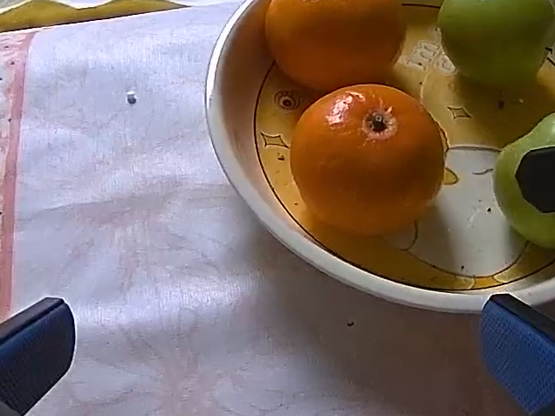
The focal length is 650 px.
Input: Give me the width of the small orange at pixel 366,151, please. Answer in cm. Format: JSON
Output: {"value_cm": 5.7}
Input: what depth is the green apple at pixel 496,21 at
Answer in cm. Format: JSON
Output: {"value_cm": 27.0}
